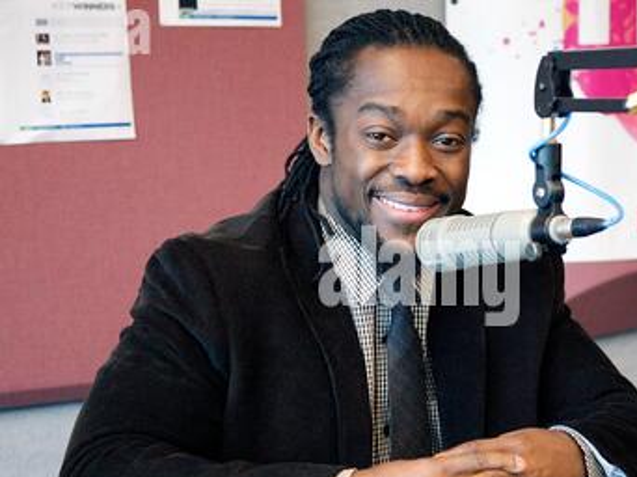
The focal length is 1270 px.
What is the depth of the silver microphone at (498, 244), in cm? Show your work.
Edges: (415, 248), (606, 223)
Real span parallel to the image plane: about 19.5 cm
Span in pixels = sqrt((606 - 415)^2 + (248 - 223)^2) = 193 px
Depth = focal length * real span / span in pixels = 1270 * 19.5 / 193 = 128.3 cm
